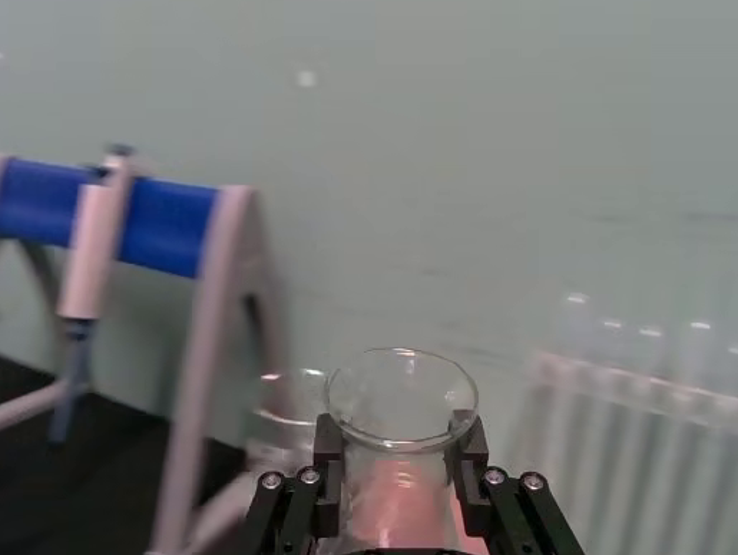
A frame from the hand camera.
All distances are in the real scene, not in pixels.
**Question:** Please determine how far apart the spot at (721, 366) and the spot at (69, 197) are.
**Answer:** ~51.2 cm

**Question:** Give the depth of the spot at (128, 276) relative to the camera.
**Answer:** ~61.1 cm

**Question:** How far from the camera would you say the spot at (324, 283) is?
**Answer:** ~49.9 cm

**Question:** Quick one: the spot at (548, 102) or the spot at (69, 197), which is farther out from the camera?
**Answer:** the spot at (69, 197)

